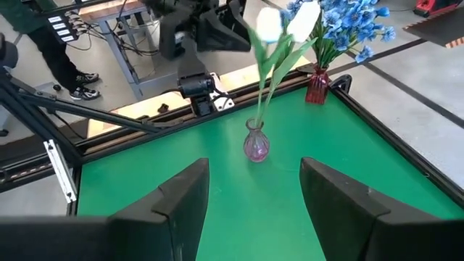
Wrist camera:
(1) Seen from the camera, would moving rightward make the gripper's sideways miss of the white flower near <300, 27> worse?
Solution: no
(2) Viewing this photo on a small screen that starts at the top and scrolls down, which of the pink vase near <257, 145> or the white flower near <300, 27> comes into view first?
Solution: the white flower
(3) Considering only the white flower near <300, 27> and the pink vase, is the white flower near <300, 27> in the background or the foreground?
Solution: the foreground
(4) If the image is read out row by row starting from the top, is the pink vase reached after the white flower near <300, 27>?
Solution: yes
